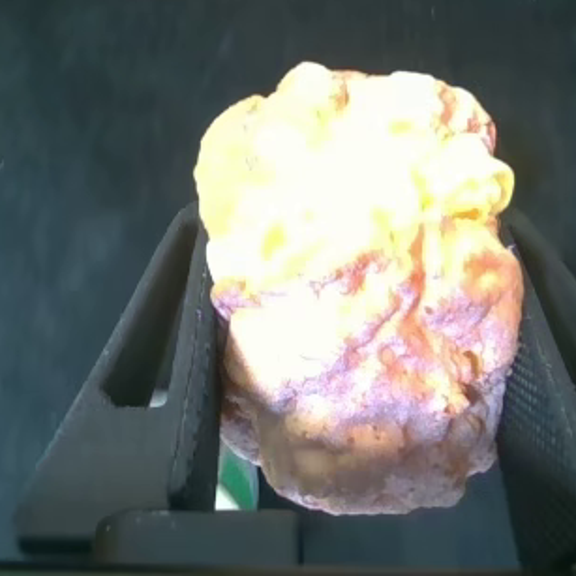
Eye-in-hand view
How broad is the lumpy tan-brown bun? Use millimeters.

47 millimetres

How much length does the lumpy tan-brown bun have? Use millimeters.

72 millimetres

